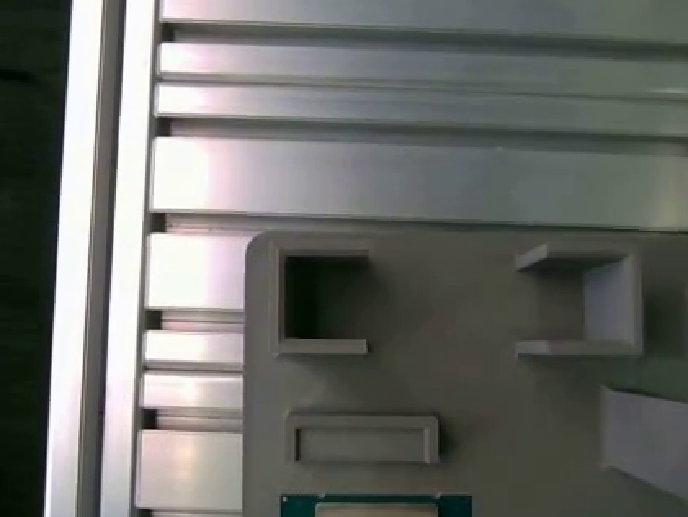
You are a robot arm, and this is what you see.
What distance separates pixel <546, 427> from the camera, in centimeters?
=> 24.9 centimeters
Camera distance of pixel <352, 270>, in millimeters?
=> 257 millimeters
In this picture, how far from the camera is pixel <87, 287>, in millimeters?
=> 262 millimeters
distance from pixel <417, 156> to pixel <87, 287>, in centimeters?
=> 14.4 centimeters
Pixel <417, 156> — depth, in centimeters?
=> 26.8 centimeters
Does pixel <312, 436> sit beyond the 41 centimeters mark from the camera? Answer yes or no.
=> no
